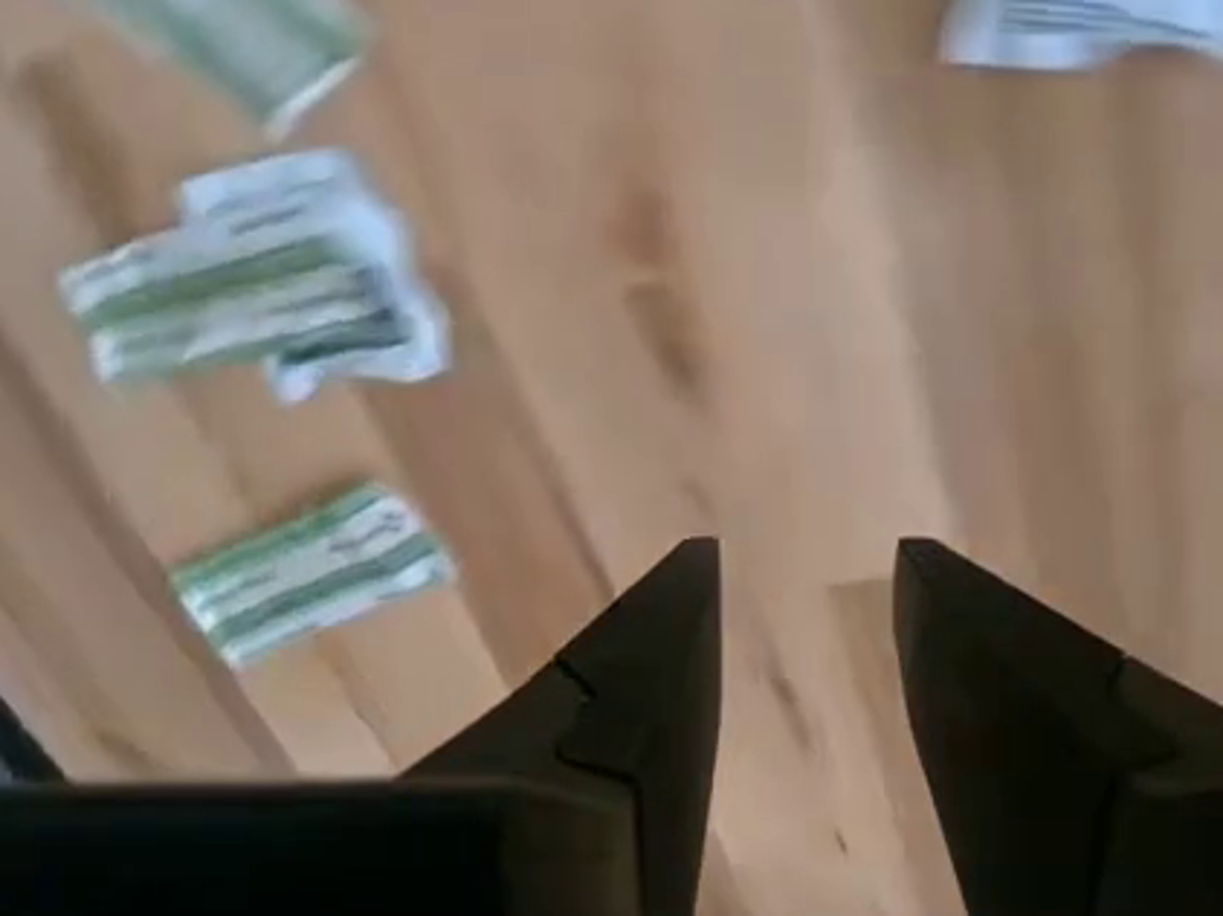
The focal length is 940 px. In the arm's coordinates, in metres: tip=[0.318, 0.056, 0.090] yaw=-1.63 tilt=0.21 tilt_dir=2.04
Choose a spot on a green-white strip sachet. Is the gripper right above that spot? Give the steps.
Green-white strip sachet: pixel (355, 555)
Going straight down, the gripper lands at: (869, 290)
Error right in the picture ~ -0.129 m
Error up in the picture ~ -0.081 m
Picture right, in the arm's axes = (cos(yaw), sin(yaw)) = (cos(-1.63), sin(-1.63)) = (-0.059, -0.998)
Picture up, in the arm's axes = (-sin(yaw), cos(yaw)) = (0.998, -0.059)
Move = error right * picture right + error up * picture up = -0.129 * (-0.059, -0.998) + (-0.081) * (0.998, -0.059) = (-0.073, 0.134) m
Target = tip + move = (0.318, 0.056) + (-0.073, 0.134) = (0.245, 0.190) m
Distance to move = sqrt((-0.073)**2 + 0.134**2) = 0.153 m
Lined up (within 0.02 m)? 0.153 >= 0.02, so no
